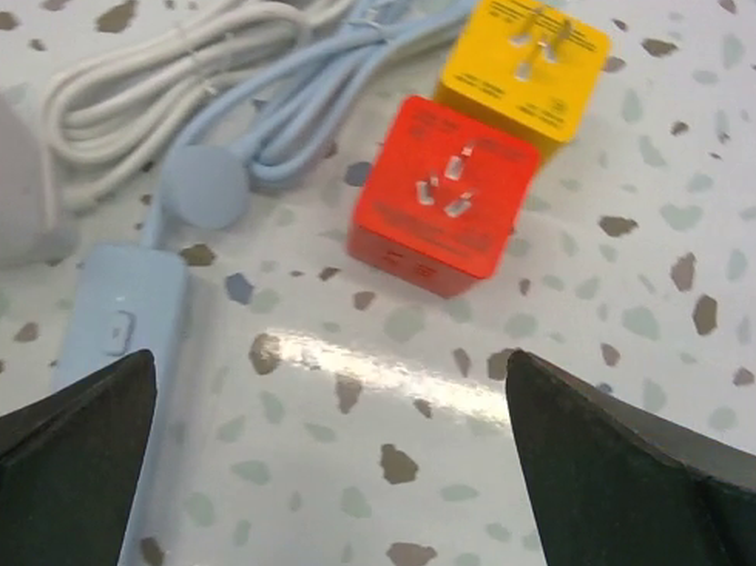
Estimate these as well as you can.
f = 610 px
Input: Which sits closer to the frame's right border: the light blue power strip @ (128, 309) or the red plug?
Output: the red plug
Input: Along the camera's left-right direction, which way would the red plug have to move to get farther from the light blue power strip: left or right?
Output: right
